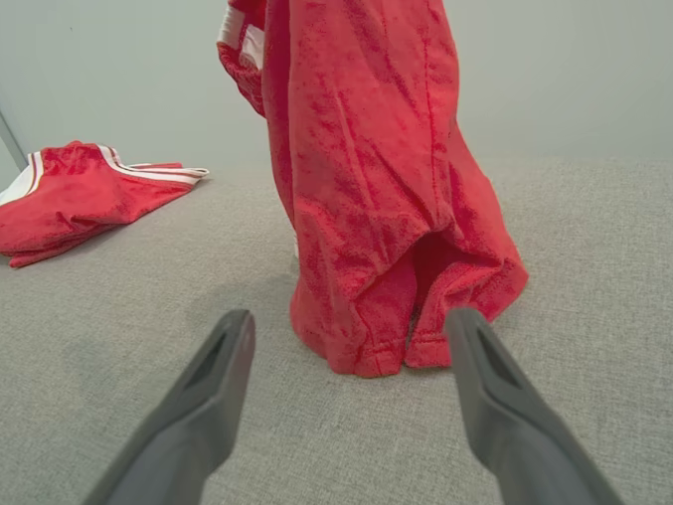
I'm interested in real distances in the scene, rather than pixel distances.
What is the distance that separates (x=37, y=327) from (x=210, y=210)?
17.6cm

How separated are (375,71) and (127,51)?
0.965 meters

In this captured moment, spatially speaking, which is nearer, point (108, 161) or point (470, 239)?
point (470, 239)

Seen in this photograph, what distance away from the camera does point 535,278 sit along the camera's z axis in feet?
0.886

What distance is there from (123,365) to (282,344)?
103 mm

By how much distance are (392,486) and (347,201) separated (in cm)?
11.7

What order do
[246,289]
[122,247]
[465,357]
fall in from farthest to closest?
[122,247]
[246,289]
[465,357]

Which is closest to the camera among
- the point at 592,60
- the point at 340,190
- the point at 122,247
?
the point at 340,190

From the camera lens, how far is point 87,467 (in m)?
0.241

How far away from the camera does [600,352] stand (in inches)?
8.55

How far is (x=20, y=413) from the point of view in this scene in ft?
0.938

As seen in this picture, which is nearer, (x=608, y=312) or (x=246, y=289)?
(x=608, y=312)

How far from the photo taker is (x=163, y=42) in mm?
946

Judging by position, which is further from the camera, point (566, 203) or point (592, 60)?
point (592, 60)

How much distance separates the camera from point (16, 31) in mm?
1122

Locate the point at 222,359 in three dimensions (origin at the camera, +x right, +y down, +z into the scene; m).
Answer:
(-0.021, 0.019, 0.087)

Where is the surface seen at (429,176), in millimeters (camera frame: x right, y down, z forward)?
(39, -31, 207)

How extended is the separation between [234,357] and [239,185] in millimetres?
440

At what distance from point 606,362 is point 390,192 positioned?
0.121 meters

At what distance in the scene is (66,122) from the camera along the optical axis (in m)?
1.216

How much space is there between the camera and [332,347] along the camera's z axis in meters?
0.234

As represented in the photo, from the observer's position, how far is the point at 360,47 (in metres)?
0.200

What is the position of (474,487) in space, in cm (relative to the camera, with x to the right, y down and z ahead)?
(5.3, 9.0, 18.1)
